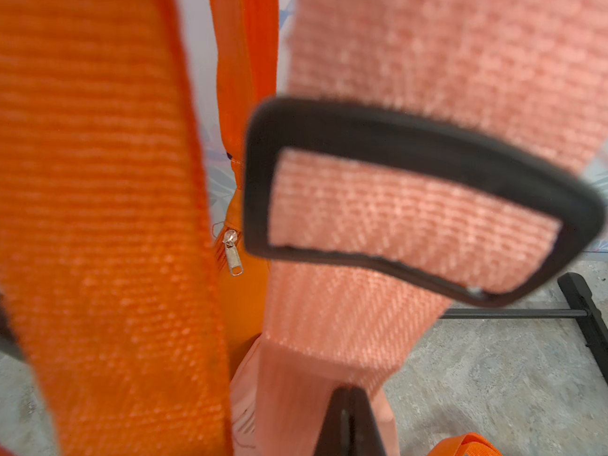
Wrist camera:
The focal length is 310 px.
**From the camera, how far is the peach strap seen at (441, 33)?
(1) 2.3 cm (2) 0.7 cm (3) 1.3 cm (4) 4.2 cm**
(4) 4.2 cm

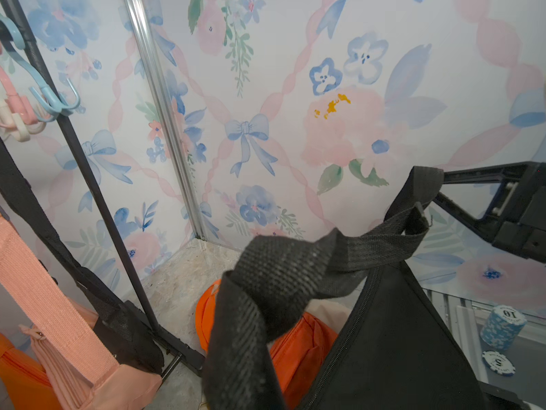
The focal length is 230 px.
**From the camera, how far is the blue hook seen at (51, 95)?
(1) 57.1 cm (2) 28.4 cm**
(2) 28.4 cm

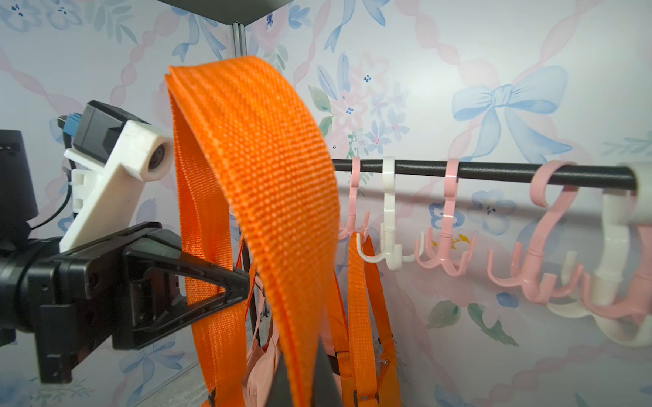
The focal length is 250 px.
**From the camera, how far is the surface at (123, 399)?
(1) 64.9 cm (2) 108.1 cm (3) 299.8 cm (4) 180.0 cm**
(1) 64.9 cm

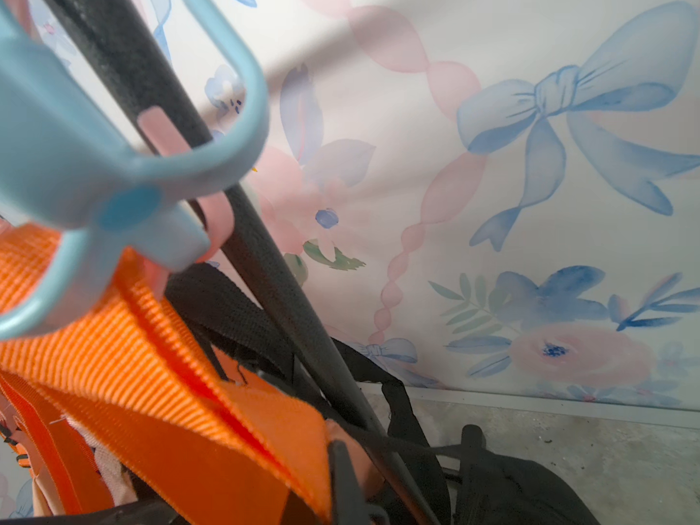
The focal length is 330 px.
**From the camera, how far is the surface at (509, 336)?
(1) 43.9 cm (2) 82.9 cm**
(1) 43.9 cm

